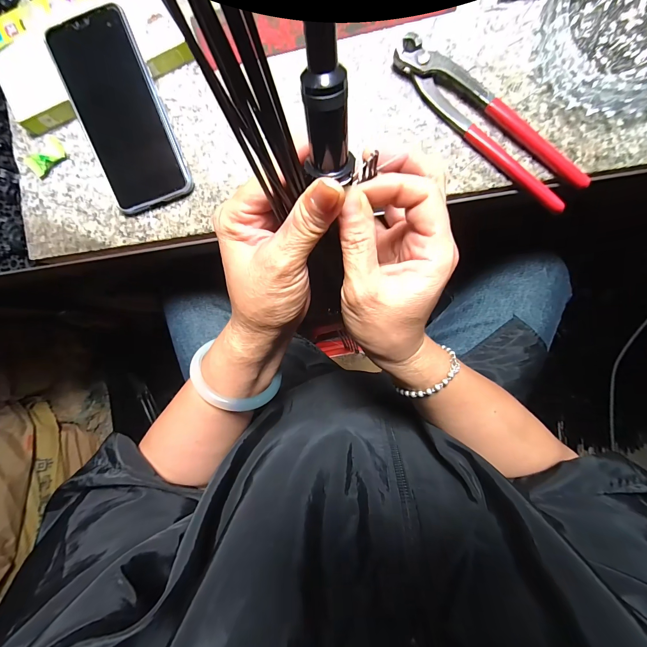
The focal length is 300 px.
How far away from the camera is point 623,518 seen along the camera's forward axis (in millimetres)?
202

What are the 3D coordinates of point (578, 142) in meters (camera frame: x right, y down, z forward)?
(0.225, -0.160, 0.263)

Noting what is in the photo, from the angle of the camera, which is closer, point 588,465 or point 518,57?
point 588,465

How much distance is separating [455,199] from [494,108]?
7.8cm

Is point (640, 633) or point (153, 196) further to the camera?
point (153, 196)

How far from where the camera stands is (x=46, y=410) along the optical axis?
97.5 centimetres

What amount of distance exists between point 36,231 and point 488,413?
45.2 centimetres

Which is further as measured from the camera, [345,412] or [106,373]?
[106,373]

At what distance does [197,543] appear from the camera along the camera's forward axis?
16.5 centimetres

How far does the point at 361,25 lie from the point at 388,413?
0.377 m

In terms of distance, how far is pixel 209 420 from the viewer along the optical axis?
0.739ft

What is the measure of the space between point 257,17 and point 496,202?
38.5cm

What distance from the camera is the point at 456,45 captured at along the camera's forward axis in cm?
27.1

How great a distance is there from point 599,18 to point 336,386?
0.415 m

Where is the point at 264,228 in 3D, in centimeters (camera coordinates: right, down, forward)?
(-3.5, -5.5, 17.4)

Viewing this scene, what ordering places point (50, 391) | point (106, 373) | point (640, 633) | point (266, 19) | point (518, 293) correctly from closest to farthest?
point (640, 633), point (266, 19), point (518, 293), point (50, 391), point (106, 373)

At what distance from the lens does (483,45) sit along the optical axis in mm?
267

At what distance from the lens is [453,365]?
21.7 cm

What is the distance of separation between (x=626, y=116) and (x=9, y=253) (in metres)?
0.605

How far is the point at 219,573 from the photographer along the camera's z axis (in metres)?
0.152

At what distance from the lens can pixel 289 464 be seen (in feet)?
0.726

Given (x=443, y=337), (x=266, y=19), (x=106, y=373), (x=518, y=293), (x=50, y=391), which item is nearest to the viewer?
(x=266, y=19)

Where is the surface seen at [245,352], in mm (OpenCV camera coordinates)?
(-52, 19, 198)
